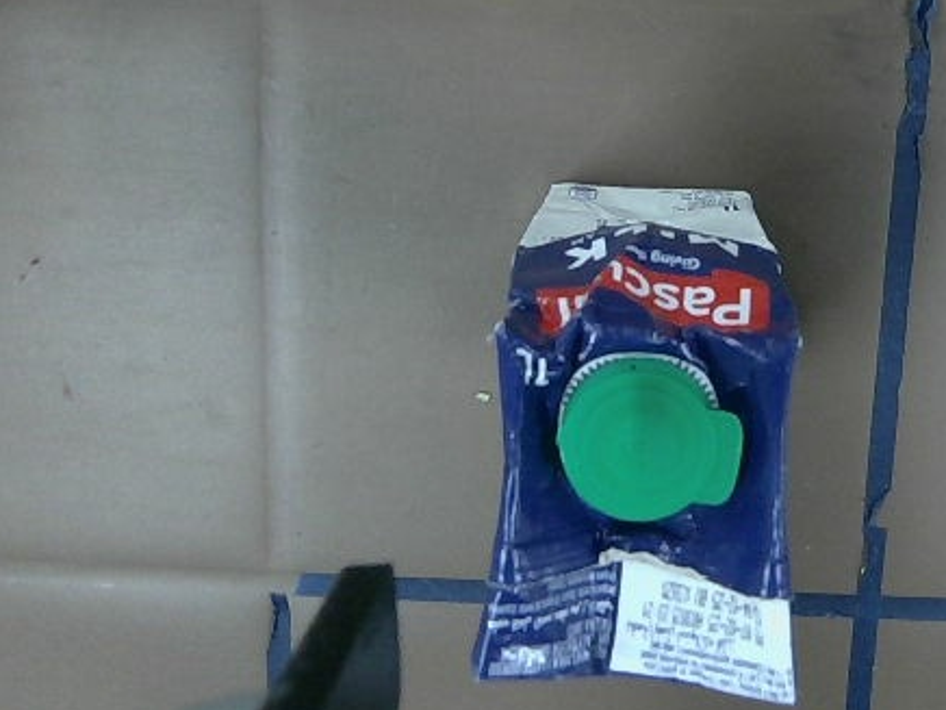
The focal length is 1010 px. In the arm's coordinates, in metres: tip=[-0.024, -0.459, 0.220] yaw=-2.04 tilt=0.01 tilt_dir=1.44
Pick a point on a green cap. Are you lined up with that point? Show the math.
Green cap: at (649, 446)
Where the gripper would land: (687, 504)
Error right in the image ≈ -0.007 m
Error up in the image ≈ 0.012 m
Image right, in the arm's axes = (cos(yaw), sin(yaw)) = (cos(-2.04), sin(-2.04)) = (-0.452, -0.892)
Image up, in the arm's axes = (-sin(yaw), cos(yaw)) = (0.892, -0.452)
Move = error right × image right + error up × image up = -0.007 × (-0.452, -0.892) + 0.012 × (0.892, -0.452) = (0.014, 0.001) m
Target = tip + move = (-0.024, -0.459) + (0.014, 0.001) = (-0.010, -0.458) m
Length of the move = √(0.014² + 0.001²) = 0.014 m
Lined up (within 0.02 m)? 0.014 < 0.02, so yes
